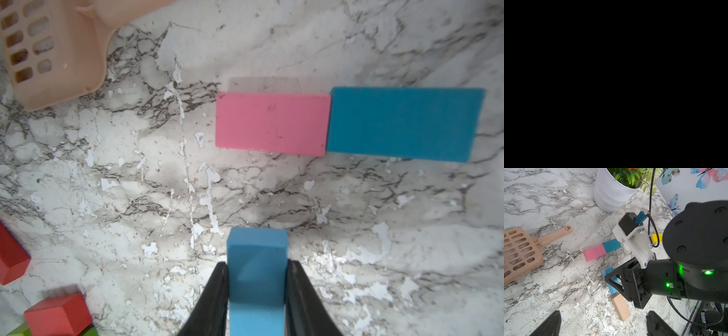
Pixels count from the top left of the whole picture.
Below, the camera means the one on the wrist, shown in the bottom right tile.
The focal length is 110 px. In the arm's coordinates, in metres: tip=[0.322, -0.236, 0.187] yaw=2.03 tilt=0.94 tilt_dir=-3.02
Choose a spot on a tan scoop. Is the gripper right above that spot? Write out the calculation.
Tan scoop: at (510, 254)
Going straight down, the gripper lands at: (570, 307)
Error right in the picture ≈ -0.128 m
Error up in the picture ≈ 0.090 m
Picture right, in the arm's axes = (cos(yaw), sin(yaw)) = (cos(2.03), sin(2.03)) = (-0.443, 0.896)
Picture up, in the arm's axes = (-sin(yaw), cos(yaw)) = (-0.896, -0.443)
Move = error right × picture right + error up × picture up = -0.128 × (-0.443, 0.896) + 0.090 × (-0.896, -0.443) = (-0.024, -0.155) m
New position = tip + move = (0.322, -0.236) + (-0.024, -0.155) = (0.298, -0.391) m
Distance to move = √((-0.024)² + (-0.155)²) = 0.157 m
Lined up (within 0.02 m)? 0.157 ≥ 0.02, so no
